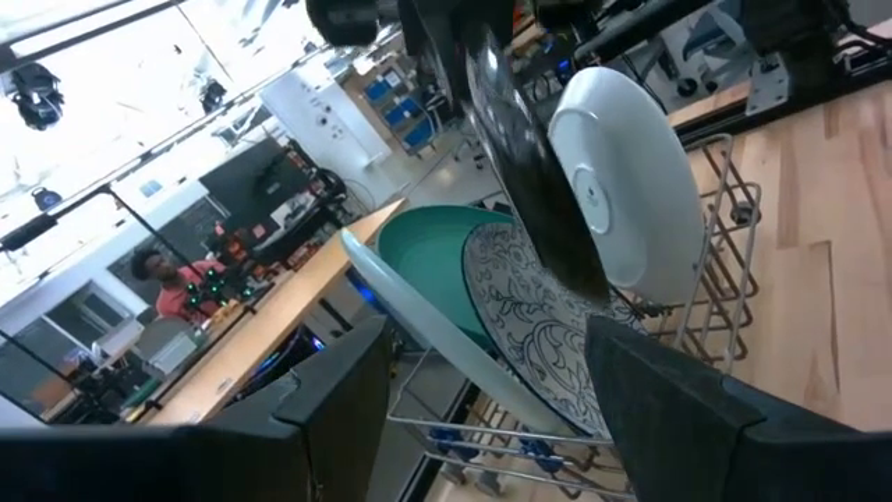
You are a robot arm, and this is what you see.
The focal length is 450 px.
the blue-and-white patterned dish at [534, 314] sideways distance from gripper (millimeters; count left as positive) = -56
the blue-and-white patterned dish at [534, 314] approach depth from the fingertips (millimeters) = 222
